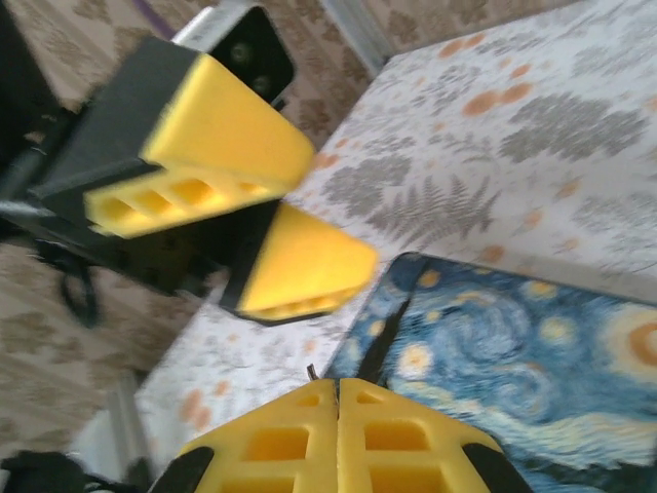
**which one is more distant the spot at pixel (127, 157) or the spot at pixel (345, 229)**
The spot at pixel (345, 229), by depth.

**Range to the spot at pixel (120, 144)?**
9.7cm or so.

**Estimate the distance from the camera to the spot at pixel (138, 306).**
Its depth is about 65.0cm.

